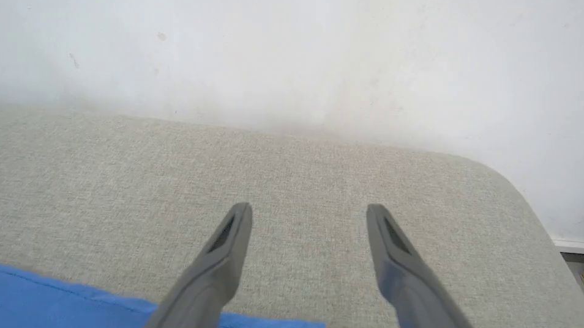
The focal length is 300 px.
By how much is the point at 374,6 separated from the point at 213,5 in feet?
0.584

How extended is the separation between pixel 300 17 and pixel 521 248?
33.0 centimetres

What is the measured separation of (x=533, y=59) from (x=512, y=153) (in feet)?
0.505

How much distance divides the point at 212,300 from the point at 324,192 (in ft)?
0.664

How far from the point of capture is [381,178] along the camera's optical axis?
11.72 inches

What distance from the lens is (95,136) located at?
0.987ft

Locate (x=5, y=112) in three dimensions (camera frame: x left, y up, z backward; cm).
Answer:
(29.2, 5.3, -32.3)

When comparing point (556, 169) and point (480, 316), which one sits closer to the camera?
point (480, 316)

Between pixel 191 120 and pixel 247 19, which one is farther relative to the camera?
pixel 191 120

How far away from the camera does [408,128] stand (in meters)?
0.439

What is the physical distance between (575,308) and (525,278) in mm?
42

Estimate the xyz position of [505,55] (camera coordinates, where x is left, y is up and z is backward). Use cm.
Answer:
(-25.8, 13.3, -36.1)

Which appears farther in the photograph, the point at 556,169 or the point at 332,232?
the point at 556,169

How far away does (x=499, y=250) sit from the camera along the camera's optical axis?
0.245 meters

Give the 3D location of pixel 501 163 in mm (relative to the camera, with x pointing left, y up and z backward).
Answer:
(-337, 2, -466)

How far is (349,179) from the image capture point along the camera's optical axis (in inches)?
11.35

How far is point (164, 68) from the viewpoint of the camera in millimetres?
414

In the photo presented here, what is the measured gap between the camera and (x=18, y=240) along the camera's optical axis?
0.197 m

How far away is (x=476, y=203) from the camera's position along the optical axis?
0.956 feet

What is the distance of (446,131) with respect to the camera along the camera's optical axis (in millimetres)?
436

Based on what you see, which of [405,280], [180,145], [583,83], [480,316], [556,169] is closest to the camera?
[405,280]

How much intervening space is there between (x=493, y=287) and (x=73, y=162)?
356mm

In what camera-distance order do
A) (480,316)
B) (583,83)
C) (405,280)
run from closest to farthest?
(405,280) → (480,316) → (583,83)
